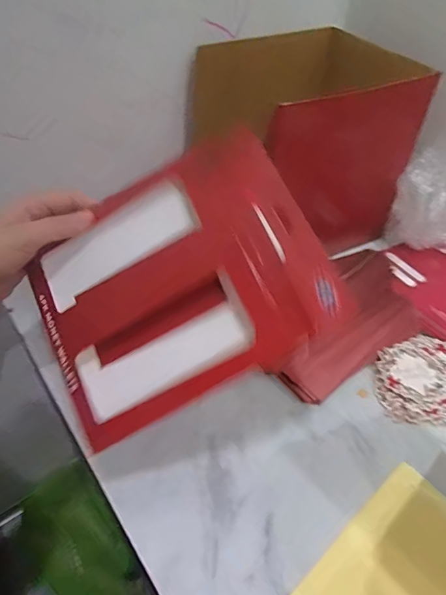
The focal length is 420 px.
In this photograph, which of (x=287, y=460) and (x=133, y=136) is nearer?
(x=287, y=460)

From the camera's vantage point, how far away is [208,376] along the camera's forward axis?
0.31m

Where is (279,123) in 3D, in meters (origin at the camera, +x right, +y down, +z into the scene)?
(0.058, -0.179, 0.437)

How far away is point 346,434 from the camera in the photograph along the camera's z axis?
43.6cm

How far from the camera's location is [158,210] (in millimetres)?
371

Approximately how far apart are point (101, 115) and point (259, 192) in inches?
13.03

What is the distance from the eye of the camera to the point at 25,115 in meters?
0.45

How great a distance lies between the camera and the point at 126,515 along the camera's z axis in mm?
374

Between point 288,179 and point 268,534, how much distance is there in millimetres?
428

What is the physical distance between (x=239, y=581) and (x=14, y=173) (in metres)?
0.53

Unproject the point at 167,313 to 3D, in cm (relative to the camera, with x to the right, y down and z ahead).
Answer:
(-4.5, 1.3, 34.5)

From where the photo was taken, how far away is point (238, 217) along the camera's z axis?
0.33 meters

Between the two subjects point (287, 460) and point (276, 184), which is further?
point (287, 460)

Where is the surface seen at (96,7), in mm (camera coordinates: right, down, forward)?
(-118, -272, 398)

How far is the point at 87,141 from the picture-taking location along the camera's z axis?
57.9 cm

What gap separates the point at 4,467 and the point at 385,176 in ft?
2.82

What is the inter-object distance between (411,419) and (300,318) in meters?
0.24

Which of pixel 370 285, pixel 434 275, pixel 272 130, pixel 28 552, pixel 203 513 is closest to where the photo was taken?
pixel 203 513

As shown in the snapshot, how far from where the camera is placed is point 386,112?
0.54 meters

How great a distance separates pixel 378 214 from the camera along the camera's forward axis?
63.8 centimetres

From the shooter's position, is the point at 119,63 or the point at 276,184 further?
the point at 119,63

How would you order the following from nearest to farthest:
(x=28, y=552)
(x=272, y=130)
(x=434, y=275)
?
(x=272, y=130) < (x=434, y=275) < (x=28, y=552)

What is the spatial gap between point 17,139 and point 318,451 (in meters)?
0.48
